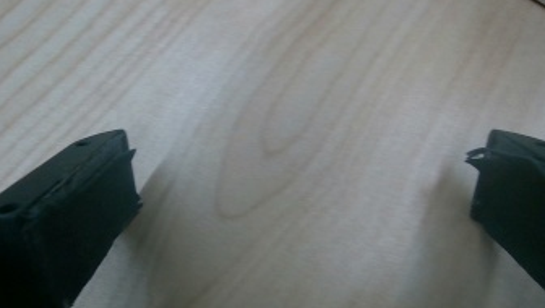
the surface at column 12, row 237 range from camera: 2.2 in
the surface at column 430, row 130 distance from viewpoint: 4.2 in
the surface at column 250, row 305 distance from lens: 3.7 in
